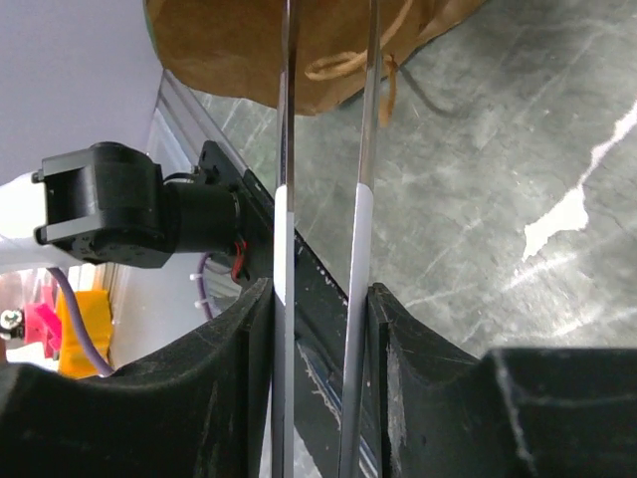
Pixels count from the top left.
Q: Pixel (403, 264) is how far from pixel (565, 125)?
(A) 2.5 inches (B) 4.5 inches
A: B
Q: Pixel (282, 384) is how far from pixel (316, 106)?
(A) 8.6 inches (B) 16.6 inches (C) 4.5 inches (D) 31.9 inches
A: A
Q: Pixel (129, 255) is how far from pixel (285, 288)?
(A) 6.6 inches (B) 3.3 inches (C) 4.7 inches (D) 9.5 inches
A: D
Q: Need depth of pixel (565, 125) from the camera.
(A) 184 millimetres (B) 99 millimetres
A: A
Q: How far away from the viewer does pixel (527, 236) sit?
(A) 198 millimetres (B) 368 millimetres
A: A
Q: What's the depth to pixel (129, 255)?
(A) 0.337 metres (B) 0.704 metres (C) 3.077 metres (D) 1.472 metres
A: A
